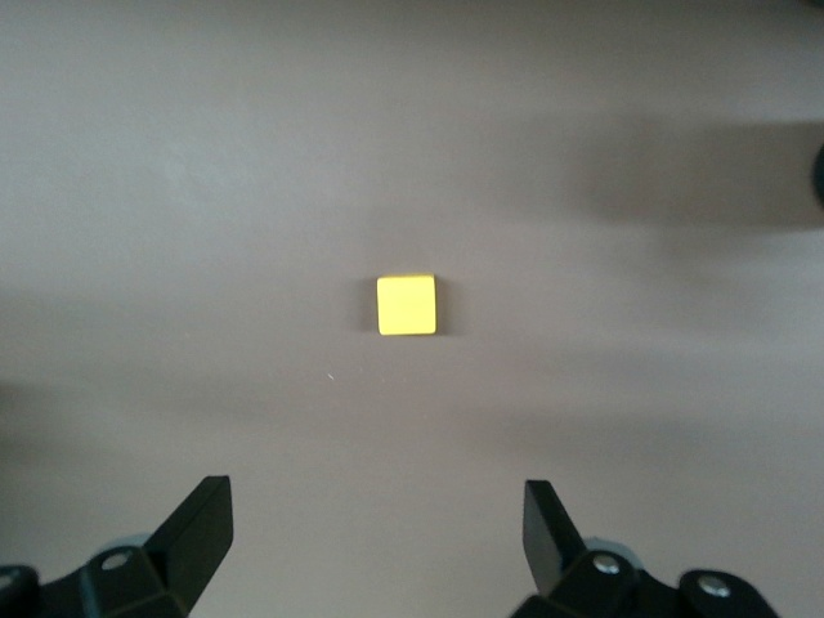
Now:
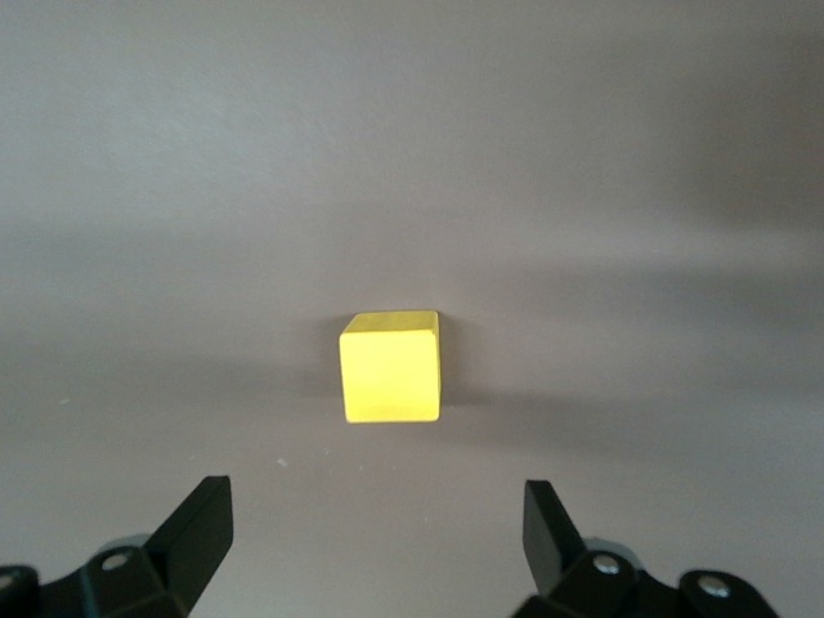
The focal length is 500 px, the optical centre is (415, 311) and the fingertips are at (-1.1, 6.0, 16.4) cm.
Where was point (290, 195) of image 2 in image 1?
[343, 201]
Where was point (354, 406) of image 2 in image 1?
[384, 325]
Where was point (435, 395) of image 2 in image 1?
[433, 320]
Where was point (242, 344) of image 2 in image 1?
[311, 295]
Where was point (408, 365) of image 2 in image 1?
[417, 299]
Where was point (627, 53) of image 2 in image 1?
[545, 122]
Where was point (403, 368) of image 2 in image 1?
[414, 301]
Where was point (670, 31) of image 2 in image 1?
[568, 111]
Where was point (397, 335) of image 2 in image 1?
[411, 280]
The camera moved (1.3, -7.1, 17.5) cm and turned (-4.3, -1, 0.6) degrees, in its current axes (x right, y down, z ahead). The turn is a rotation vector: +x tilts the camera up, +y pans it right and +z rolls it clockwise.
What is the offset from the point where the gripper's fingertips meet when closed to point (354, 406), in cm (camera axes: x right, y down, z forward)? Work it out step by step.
Match in image 1: (384, 325)
Lens distortion: small
Corrected for the turn = (384, 325) rotated by (4.3, 1, -0.6) degrees = (393, 288)
Shift in y = 288 - 406 = -118 px
Pixels from centre = 288 - 311 = -23 px
Depth = (focal length * move down - pixels from centre * move ahead) / shift = (500 * (-7.1) - (-23) * 17.5) / (-118) = (-3550 - (-402.5)) / (-118) = -3147.5 / (-118) = 26.7 cm
Right of the camera = (x - centre x) * depth / focal length = (354 - 415) * 26.7 / 500 = -3.3 cm
Down from the camera = (y - centre y) * depth / focal length = (406 - 311) * 26.7 / 500 = 5.1 cm
Offset = (right, down, depth) - fingertips = (-3.3, 5.1, 26.7) - (-1.1, 6.0, 16.4) = (-2.2, -0.9, 10.3) cm
Between the fingers? no
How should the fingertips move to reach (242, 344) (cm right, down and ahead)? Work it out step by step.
Match in image 1: (311, 295)
Lens distortion: small
Corrected for the turn = (311, 295) rotated by (4.3, 1, -0.6) degrees = (319, 258)
Shift in y = 258 - 344 = -86 px
Pixels from centre = 258 - 311 = -53 px
Depth = (focal length * move down - pixels from centre * move ahead) / shift = (500 * (-7.1) - (-53) * 17.5) / (-86) = (-3550 - (-927.5)) / (-86) = -2622.5 / (-86) = 30.5 cm
Right of the camera = (x - centre x) * depth / focal length = (242 - 415) * 30.5 / 500 = -10.6 cm
Down from the camera = (y - centre y) * depth / focal length = (344 - 311) * 30.5 / 500 = 2.0 cm
Offset = (right, down, depth) - fingertips = (-10.6, 2.0, 30.5) - (-1.1, 6.0, 16.4) = (-9.5, -4.0, 14.1) cm
Between the fingers? no
